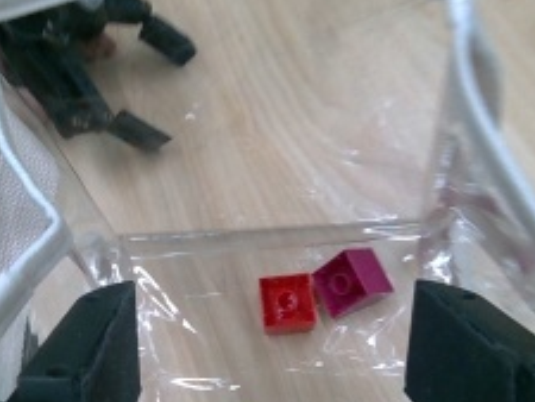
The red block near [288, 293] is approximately 3.0 centimetres in width.
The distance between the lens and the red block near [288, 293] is 31.5 centimetres.
